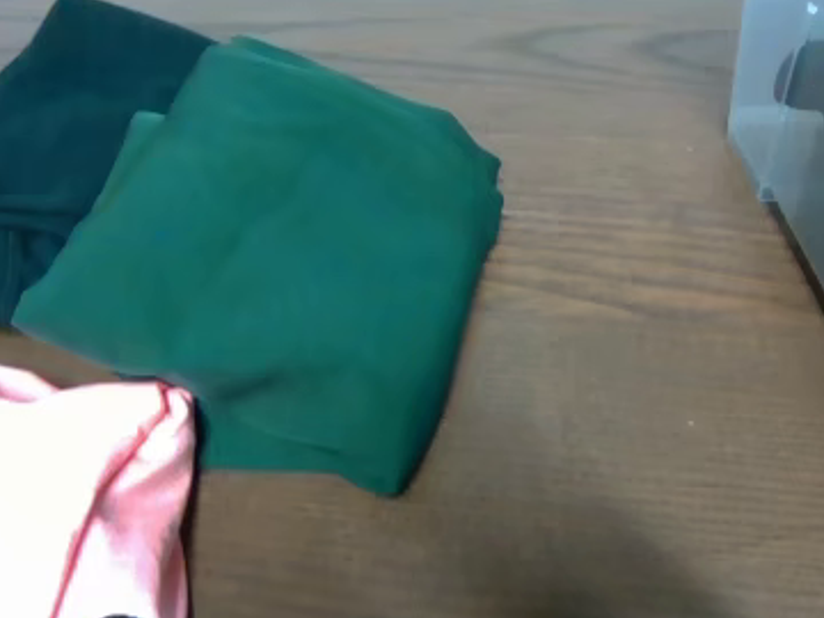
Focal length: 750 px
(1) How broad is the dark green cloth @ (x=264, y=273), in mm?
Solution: The dark green cloth @ (x=264, y=273): about 124 millimeters.
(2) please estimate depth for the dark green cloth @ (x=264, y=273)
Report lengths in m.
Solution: 0.238 meters.
